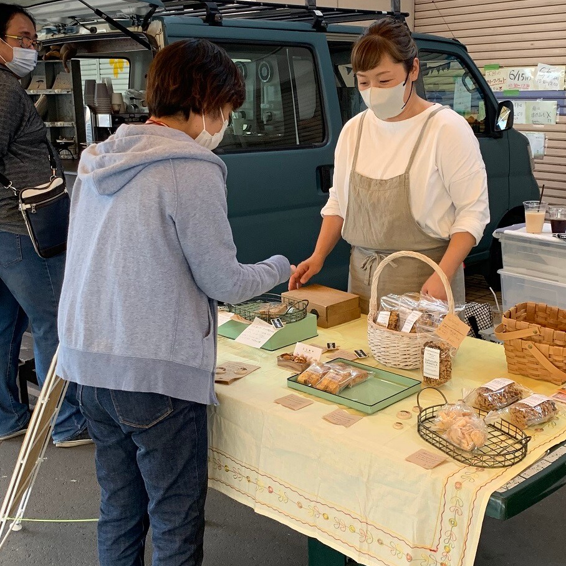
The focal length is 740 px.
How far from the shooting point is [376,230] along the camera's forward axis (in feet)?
8.94

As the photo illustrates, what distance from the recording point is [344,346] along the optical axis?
244 centimetres

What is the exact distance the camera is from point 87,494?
10.9ft

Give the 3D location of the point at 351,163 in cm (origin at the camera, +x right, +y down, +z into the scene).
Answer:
(26, -46, 281)

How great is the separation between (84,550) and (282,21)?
3.07 meters

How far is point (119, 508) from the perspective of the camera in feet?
6.76

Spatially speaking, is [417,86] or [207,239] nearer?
[207,239]

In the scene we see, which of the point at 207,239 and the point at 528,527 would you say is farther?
the point at 528,527

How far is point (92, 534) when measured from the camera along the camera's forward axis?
9.94ft

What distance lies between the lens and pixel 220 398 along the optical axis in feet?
6.83

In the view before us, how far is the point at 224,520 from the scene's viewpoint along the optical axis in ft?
10.2

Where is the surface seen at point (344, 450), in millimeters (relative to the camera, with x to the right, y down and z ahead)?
(147, 402, 1780)

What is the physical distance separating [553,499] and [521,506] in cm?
181

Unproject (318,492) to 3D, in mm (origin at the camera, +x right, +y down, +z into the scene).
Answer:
(89, 522, 1854)

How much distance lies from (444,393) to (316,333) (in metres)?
0.60

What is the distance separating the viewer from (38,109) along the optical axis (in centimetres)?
529

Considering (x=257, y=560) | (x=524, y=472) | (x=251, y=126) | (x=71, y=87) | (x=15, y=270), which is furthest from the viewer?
(x=71, y=87)

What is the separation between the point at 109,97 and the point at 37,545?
2840 mm

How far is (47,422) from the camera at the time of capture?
2.63 meters

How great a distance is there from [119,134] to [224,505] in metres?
1.92

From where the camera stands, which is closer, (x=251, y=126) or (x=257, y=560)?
(x=257, y=560)

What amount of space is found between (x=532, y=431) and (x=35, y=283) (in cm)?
237

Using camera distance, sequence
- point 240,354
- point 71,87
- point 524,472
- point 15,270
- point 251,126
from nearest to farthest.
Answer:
point 524,472
point 240,354
point 15,270
point 251,126
point 71,87
